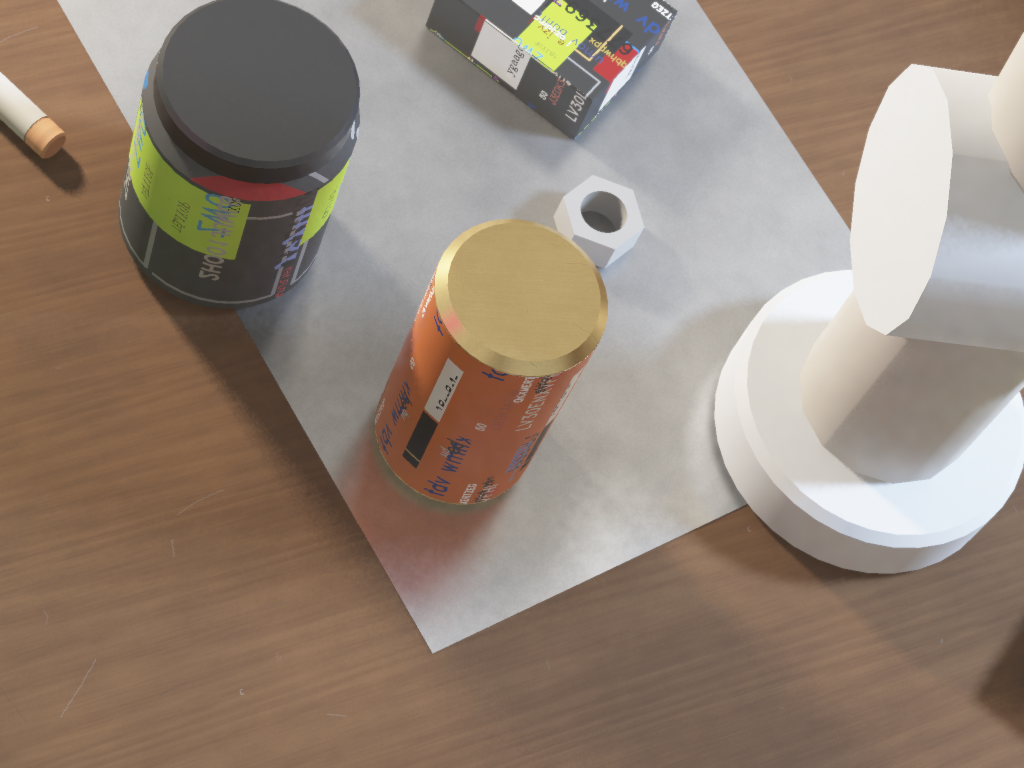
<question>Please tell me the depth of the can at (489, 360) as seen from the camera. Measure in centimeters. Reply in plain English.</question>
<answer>The can at (489, 360) lies at roughly 92.8 centimeters from the camera.</answer>
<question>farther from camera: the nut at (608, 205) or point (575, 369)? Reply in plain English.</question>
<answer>For the nut at (608, 205) versus point (575, 369), the deeper object is the nut at (608, 205).</answer>
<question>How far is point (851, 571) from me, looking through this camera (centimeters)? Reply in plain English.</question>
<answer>The range from the camera to point (851, 571) is 106.3 centimeters.</answer>
